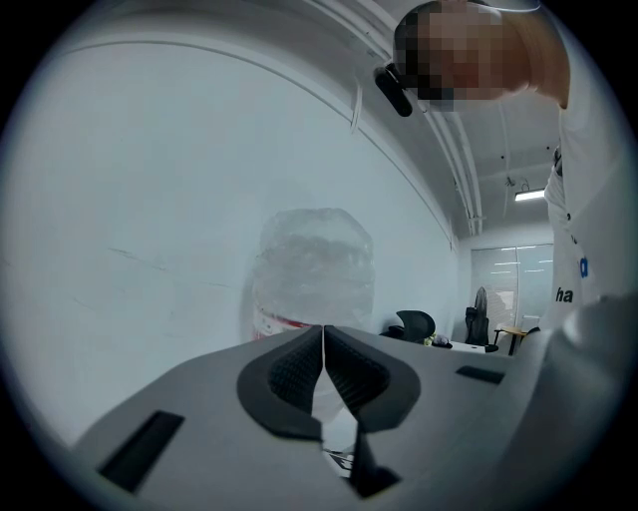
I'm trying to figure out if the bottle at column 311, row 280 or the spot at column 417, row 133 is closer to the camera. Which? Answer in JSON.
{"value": "bottle at column 311, row 280"}

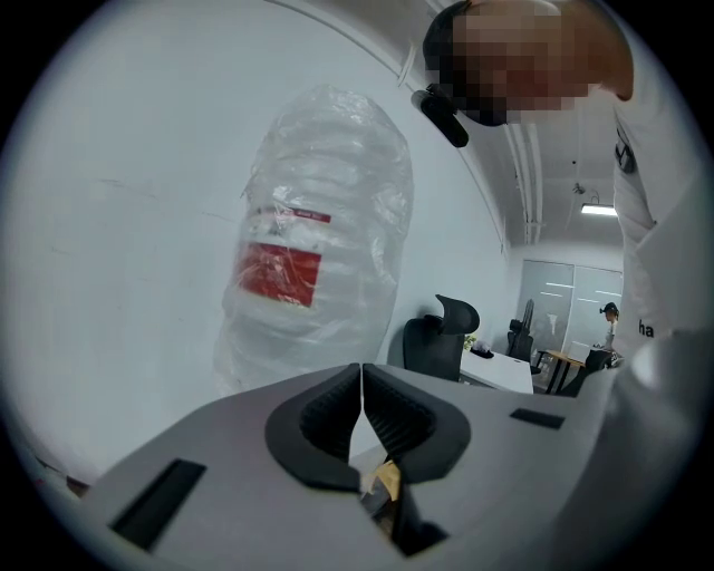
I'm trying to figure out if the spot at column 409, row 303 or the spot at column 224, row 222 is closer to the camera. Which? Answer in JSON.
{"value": "spot at column 224, row 222"}

